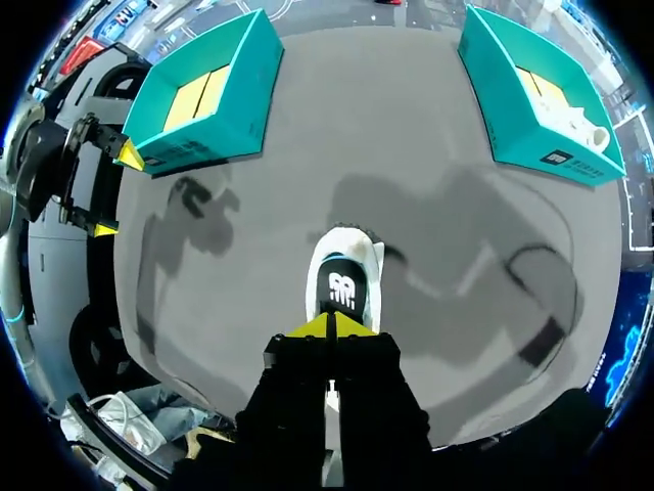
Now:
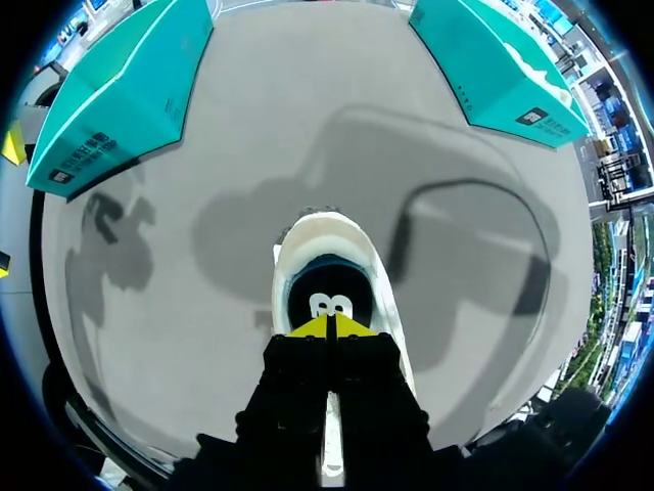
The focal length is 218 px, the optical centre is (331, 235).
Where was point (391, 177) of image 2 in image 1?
[414, 204]
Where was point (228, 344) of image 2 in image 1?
[275, 302]
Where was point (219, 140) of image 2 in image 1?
[291, 158]
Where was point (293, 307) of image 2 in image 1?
[320, 280]
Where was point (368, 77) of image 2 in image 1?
[411, 113]
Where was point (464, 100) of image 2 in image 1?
[492, 138]
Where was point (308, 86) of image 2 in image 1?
[361, 120]
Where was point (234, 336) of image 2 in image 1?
[281, 297]
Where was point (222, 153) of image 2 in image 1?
[292, 169]
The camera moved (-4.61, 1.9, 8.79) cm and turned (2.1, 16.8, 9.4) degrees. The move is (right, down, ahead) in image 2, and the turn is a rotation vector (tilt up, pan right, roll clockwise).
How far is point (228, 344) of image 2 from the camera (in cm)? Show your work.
Same point in image 1: (275, 302)
Lens distortion: too large to triangulate
Depth by eye ~ 20.0 cm
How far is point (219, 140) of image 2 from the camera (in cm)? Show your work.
Same point in image 1: (291, 158)
Lens distortion: too large to triangulate
Depth by eye ~ 21.7 cm
